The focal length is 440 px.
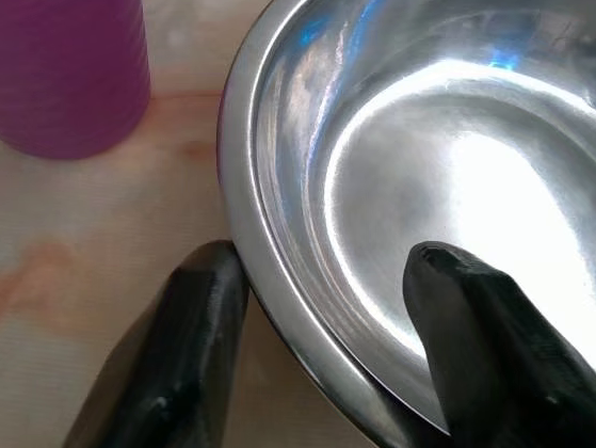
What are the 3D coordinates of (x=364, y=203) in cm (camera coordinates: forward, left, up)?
(14.4, -2.2, 0.7)

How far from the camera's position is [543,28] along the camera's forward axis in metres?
0.158

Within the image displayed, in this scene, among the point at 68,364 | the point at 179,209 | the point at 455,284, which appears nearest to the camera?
the point at 455,284

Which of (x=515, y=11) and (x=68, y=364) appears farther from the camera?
(x=515, y=11)

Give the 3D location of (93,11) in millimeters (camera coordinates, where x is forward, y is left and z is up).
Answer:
(105, 50, 52)

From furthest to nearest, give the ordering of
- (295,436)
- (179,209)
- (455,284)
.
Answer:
(179,209)
(295,436)
(455,284)

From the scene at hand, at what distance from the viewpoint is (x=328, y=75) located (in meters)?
0.142

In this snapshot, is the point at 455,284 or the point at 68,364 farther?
the point at 68,364

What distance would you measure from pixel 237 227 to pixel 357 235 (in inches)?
2.29

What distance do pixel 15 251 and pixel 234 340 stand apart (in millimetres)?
95

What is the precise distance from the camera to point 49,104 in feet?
0.377

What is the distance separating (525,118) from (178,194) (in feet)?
0.436

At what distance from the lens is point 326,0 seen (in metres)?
0.125

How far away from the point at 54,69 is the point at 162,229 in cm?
5.4

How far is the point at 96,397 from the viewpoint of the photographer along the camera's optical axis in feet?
0.202

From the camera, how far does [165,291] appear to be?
0.238ft

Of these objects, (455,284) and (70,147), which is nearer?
(455,284)

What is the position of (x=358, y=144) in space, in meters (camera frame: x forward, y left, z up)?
(0.152, -0.021, 0.028)

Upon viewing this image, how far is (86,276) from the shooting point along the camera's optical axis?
0.430 ft

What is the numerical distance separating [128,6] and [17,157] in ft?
0.223

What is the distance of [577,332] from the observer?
135 mm

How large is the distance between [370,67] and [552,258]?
90mm

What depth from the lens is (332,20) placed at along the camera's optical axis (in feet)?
0.431
